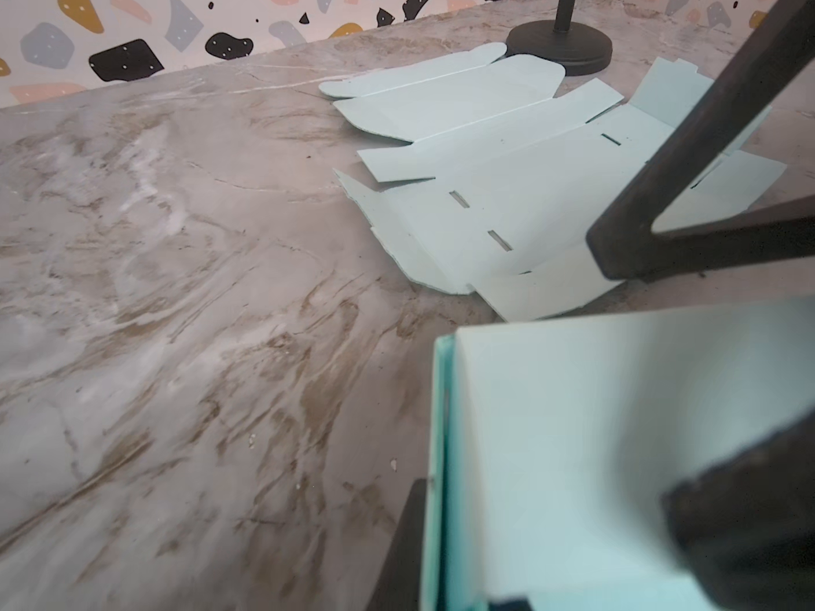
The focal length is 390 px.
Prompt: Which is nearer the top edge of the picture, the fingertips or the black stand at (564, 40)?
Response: The black stand at (564, 40).

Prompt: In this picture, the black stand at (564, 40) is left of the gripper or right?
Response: Right.

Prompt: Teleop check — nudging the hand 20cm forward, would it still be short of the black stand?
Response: Yep.

